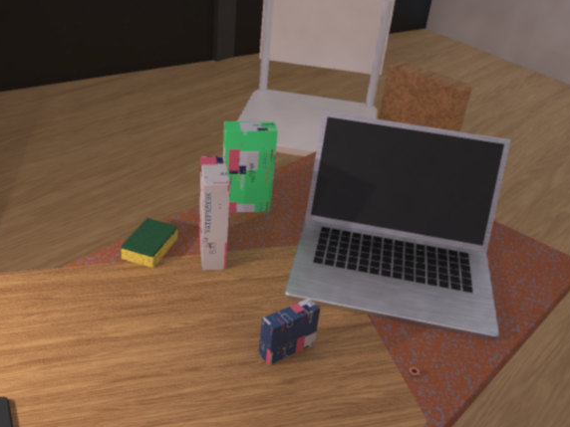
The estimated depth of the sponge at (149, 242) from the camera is 1.006 m.
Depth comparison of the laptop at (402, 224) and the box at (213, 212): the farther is the laptop.
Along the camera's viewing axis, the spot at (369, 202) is 1.119 m out.
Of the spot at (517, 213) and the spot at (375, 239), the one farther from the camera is the spot at (517, 213).
